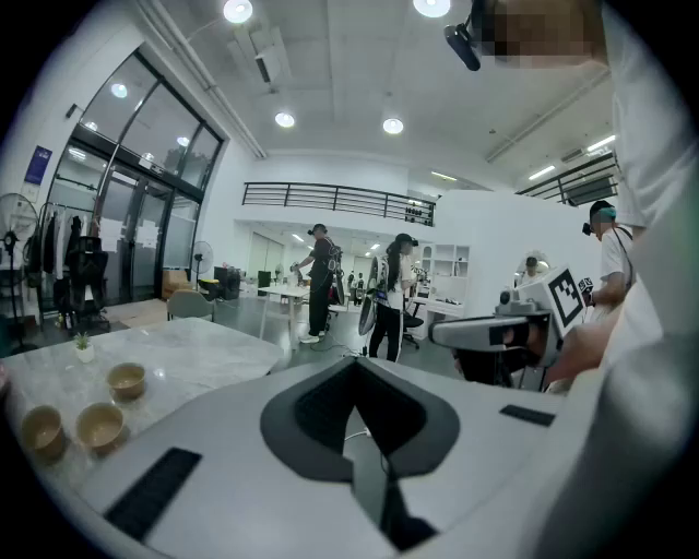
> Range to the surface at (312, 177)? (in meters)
about 4.58 m
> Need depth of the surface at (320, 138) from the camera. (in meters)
about 4.14 m
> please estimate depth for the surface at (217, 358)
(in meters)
about 0.45 m
